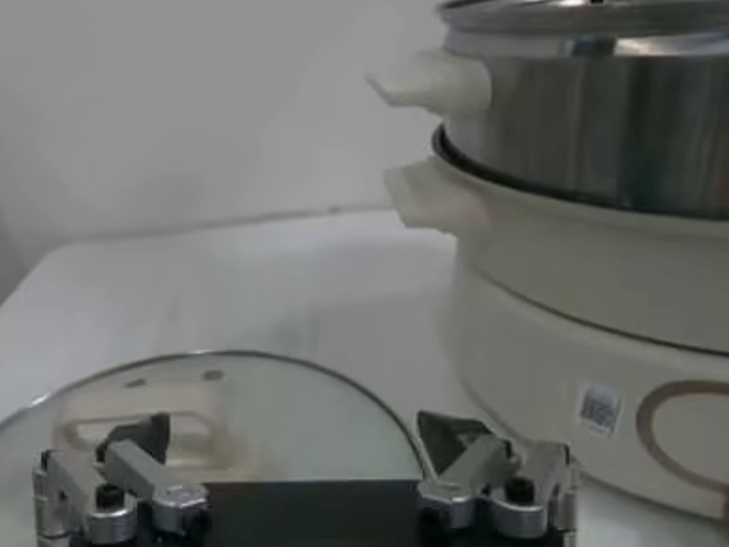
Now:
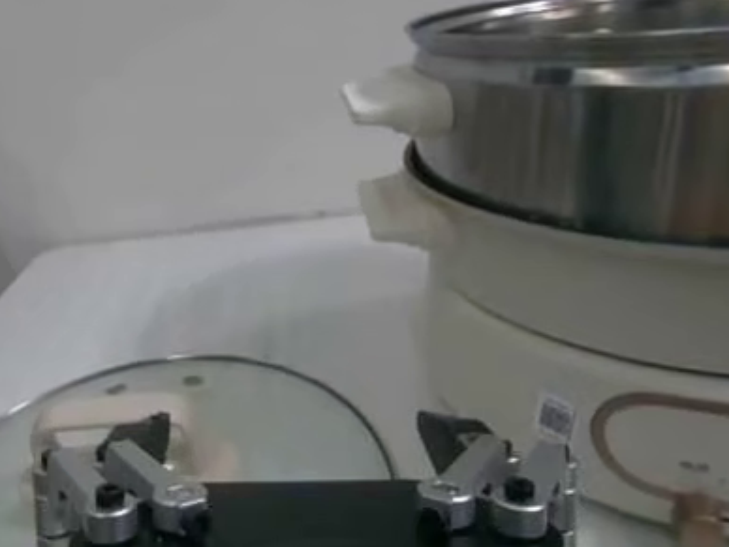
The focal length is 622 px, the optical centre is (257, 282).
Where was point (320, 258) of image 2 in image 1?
[337, 253]
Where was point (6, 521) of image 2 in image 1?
[21, 517]
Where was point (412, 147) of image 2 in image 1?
[441, 133]
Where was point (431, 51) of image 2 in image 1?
[464, 29]
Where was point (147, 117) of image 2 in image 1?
[160, 112]
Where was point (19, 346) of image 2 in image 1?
[33, 343]
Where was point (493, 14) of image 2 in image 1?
out of view
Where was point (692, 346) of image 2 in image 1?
out of view
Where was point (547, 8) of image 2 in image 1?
out of view
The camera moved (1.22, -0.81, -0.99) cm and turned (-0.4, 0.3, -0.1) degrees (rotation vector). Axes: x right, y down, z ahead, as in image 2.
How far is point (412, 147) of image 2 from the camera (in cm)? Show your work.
Same point in image 1: (441, 133)
Lens distortion: small
Without the rotation = (441, 133) rotated by (0.4, -0.3, 0.1) degrees = (438, 129)
Shift in x = 438 - 412 = 26 px
Pixels from centre = 438 - 257 = 181 px
Depth = (focal length * move right - pixels from centre * move ahead) / shift = (622 * 1.22 - 181 * (-0.99)) / 26 = (758.84 - (-179.19)) / 26 = 938.03 / 26 = 36.1 cm
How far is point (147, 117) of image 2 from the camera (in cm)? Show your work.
Same point in image 1: (160, 112)
Lens distortion: small
Without the rotation = (160, 112) rotated by (0.4, -0.3, 0.1) degrees = (157, 107)
Shift in x = 157 - 147 = 10 px
Pixels from centre = 157 - 257 = -100 px
Depth = (focal length * move right - pixels from centre * move ahead) / shift = (622 * 1.22 - (-100) * (-0.99)) / 10 = (758.84 - 99) / 10 = 659.84 / 10 = 66.0 cm
